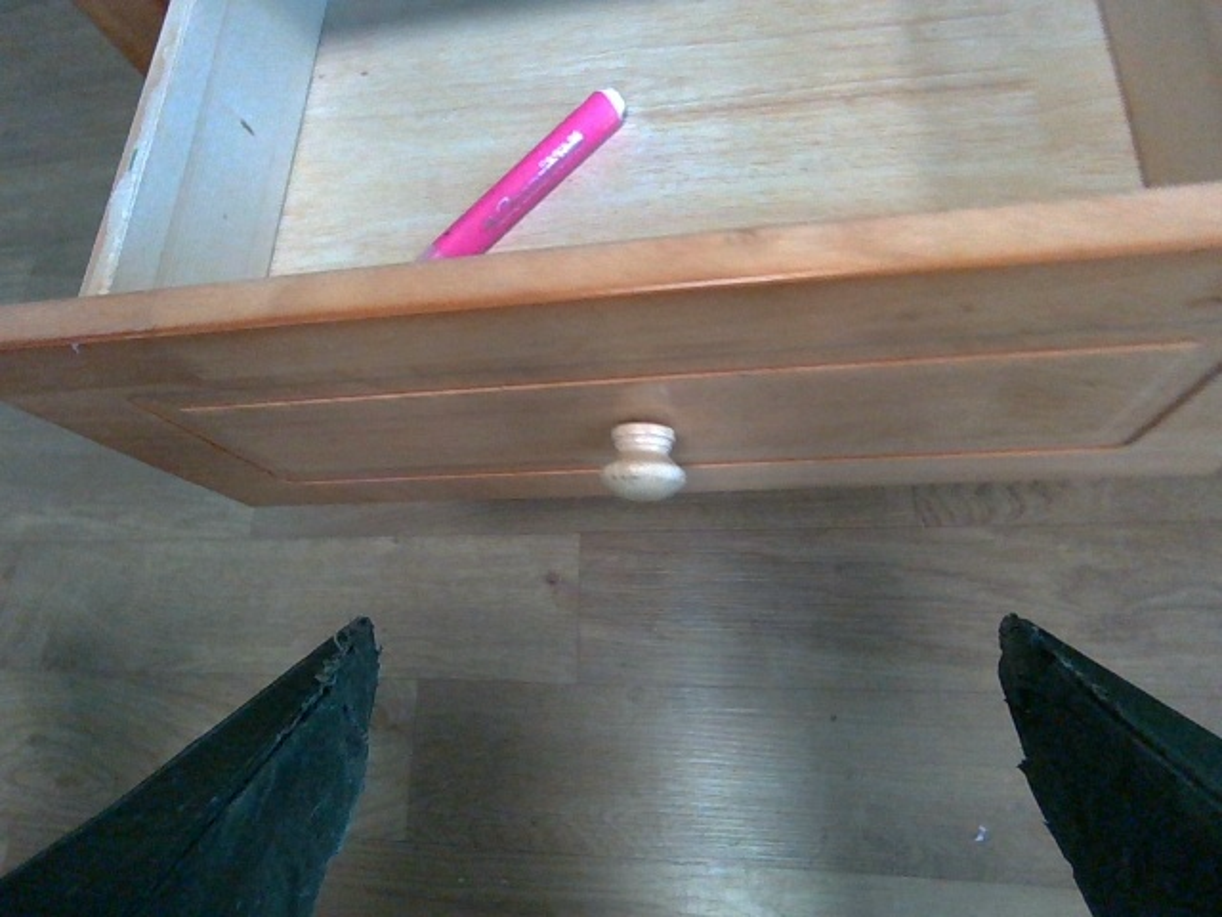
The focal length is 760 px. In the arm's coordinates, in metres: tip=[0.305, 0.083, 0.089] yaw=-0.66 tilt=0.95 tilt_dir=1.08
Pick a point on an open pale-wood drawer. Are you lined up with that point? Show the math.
Open pale-wood drawer: at (821, 115)
Going straight down, the gripper lands at: (775, 761)
Error right in the picture: about 0.044 m
Error up in the picture: about 0.227 m
Picture right, in the arm's axes = (cos(yaw), sin(yaw)) = (cos(-0.66), sin(-0.66)) = (0.790, -0.613)
Picture up, in the arm's axes = (-sin(yaw), cos(yaw)) = (0.613, 0.790)
Move = error right * picture right + error up * picture up = 0.044 * (0.790, -0.613) + 0.227 * (0.613, 0.790) = (0.174, 0.152) m
New position = tip + move = (0.305, 0.083) + (0.174, 0.152) = (0.479, 0.235) m
Distance to move = sqrt(0.174^2 + 0.152^2) = 0.231 m
Lined up (within 0.02 m)? 0.231 >= 0.02, so no
